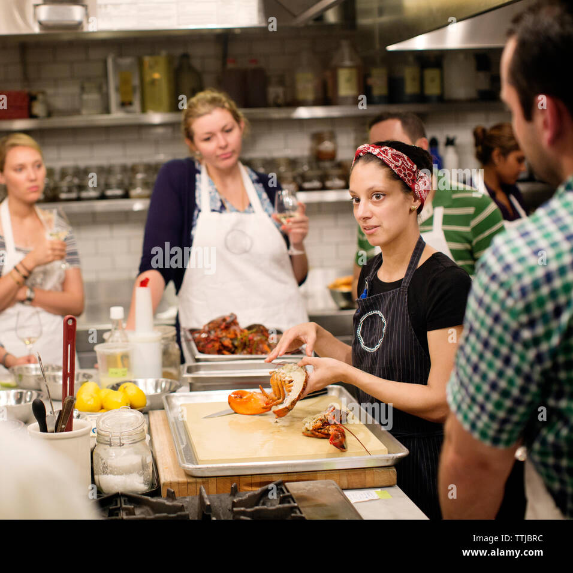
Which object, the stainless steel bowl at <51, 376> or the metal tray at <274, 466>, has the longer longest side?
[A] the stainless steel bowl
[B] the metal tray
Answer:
B
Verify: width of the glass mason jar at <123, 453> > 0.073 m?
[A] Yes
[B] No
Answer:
A
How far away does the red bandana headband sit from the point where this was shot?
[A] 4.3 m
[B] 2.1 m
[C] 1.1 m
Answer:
B
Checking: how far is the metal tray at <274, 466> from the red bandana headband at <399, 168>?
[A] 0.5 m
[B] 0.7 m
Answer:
B
